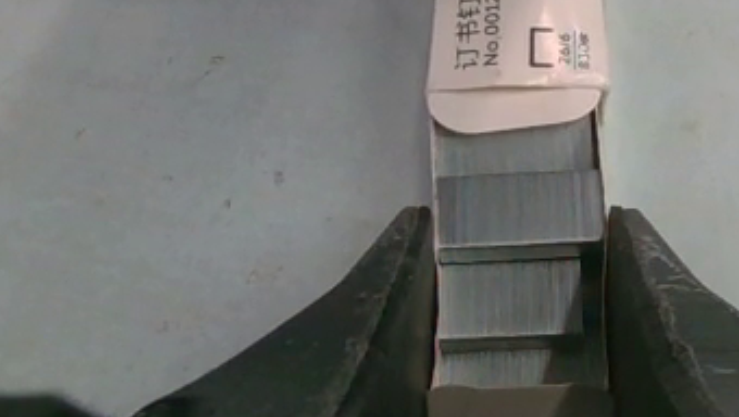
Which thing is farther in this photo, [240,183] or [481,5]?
[240,183]

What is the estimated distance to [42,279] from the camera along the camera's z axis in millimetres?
193

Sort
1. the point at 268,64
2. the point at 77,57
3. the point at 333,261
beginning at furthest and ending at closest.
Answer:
the point at 77,57
the point at 268,64
the point at 333,261

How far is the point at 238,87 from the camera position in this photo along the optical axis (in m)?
0.194

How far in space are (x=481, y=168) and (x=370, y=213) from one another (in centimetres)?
2.9

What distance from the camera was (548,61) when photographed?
14.7 cm

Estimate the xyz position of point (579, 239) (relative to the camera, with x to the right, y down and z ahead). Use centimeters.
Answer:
(3.2, 0.5, 14.0)

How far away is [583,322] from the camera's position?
14.0 centimetres

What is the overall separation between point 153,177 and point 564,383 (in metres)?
0.095

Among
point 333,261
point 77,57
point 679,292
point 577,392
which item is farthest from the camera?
point 77,57

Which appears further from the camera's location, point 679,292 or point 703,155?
point 703,155

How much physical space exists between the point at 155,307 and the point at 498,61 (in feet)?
0.256

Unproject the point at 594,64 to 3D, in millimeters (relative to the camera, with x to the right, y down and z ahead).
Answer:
(36, -23, 146)

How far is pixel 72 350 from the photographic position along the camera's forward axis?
184 mm

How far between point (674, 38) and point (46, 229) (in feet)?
0.417

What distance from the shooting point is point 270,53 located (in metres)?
0.195

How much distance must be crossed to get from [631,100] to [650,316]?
7.3 cm

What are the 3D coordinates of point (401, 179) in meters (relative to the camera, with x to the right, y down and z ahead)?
(0.006, -0.005, 0.172)

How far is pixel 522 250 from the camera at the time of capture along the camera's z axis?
0.144 metres

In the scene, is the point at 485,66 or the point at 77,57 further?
the point at 77,57

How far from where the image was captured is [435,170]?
151mm

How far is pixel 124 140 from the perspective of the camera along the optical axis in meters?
0.200

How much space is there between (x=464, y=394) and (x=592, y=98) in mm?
49
